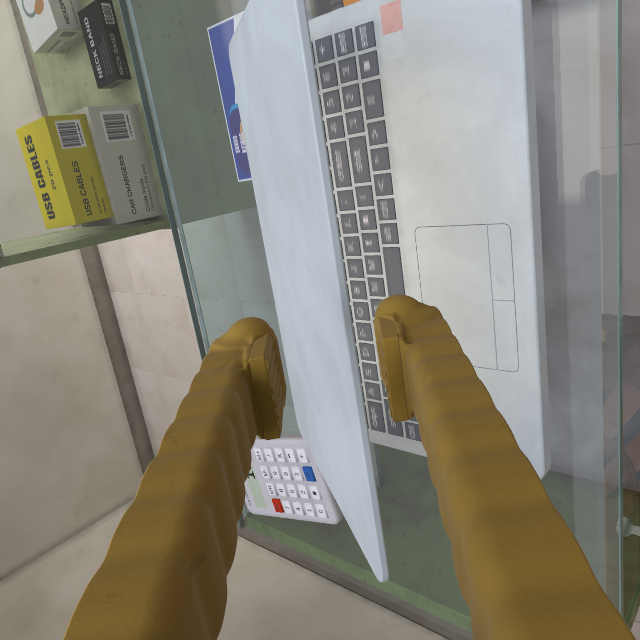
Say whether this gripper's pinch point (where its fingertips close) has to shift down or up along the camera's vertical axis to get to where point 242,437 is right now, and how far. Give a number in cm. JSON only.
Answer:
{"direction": "down", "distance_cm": 2.0}

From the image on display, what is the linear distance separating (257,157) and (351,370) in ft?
0.704

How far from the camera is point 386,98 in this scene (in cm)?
39.2

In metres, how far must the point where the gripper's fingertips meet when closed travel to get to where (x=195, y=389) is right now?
0.067

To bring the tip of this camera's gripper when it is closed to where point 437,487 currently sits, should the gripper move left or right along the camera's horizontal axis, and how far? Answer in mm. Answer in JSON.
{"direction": "right", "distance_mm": 24}

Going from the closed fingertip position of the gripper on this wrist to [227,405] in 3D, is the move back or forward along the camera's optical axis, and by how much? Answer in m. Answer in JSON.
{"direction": "back", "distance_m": 0.065}

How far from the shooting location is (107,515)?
2968 millimetres

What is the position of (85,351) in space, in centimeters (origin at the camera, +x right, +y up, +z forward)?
(-117.6, -15.8, 281.5)

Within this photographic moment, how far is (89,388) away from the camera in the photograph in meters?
2.845

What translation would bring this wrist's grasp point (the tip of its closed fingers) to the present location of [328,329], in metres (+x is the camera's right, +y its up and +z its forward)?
(0.001, 0.010, 0.093)

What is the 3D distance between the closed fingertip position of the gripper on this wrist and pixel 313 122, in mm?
112

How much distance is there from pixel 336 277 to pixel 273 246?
0.593 feet

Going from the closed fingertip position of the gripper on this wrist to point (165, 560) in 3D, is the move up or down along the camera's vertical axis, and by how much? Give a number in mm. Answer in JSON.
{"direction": "down", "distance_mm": 28}

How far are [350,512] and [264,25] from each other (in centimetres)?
31.0

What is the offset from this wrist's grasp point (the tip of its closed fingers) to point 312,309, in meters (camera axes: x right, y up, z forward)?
(-0.009, 0.022, 0.125)

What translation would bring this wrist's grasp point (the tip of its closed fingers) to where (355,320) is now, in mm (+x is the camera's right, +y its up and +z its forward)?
(26, 15, 243)

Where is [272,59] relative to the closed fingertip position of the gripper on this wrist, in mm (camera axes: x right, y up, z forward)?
(-30, 160, 79)

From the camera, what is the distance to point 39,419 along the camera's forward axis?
266.9 centimetres

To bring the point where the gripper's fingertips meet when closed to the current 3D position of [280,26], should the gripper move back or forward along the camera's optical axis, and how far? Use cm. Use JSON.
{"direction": "forward", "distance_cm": 4.7}

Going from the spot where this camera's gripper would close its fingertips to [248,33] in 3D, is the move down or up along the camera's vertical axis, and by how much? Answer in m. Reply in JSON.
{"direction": "up", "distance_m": 0.200}
